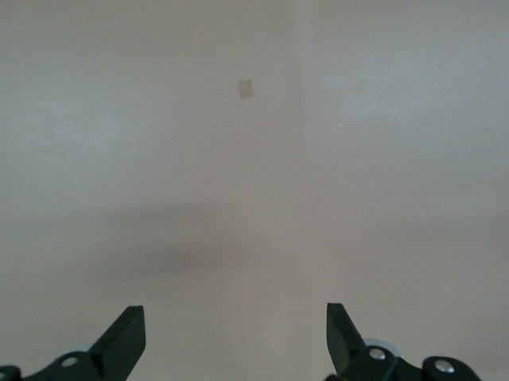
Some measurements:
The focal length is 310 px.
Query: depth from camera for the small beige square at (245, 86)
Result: 53.4cm
